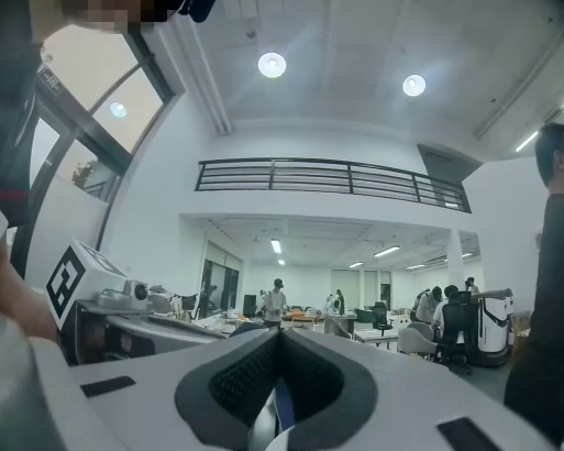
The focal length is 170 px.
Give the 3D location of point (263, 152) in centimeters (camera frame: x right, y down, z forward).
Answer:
(-46.9, -187.6, 413.2)

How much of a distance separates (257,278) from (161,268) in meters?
5.30

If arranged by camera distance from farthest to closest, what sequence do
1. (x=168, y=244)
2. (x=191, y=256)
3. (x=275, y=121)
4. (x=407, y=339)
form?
1. (x=275, y=121)
2. (x=191, y=256)
3. (x=168, y=244)
4. (x=407, y=339)

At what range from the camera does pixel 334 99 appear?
3.65 m

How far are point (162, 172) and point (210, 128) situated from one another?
2375 mm

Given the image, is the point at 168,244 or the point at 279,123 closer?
the point at 168,244

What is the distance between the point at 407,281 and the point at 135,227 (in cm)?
1022.0

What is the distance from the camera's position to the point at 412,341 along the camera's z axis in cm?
130.4

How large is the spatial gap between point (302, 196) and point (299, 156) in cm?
143.9

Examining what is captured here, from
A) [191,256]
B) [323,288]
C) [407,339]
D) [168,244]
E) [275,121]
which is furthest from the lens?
[323,288]

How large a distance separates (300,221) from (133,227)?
334.7cm

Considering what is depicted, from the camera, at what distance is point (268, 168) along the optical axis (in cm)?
375.1

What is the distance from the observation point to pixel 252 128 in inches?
179.58

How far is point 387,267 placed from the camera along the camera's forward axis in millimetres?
7352

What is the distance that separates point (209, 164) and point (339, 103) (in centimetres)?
360.6

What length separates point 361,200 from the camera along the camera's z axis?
10.118ft

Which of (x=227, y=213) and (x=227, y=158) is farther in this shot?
(x=227, y=158)

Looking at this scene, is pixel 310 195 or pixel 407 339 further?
pixel 310 195

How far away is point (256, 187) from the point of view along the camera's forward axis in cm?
362.0

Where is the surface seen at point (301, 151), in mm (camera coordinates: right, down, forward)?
(496, -1882, 4085)

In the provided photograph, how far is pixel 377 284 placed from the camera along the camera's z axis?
701.7 centimetres

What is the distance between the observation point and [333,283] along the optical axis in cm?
731.6

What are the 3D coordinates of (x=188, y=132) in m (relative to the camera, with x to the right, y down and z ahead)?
(-2.102, -2.179, 3.332)
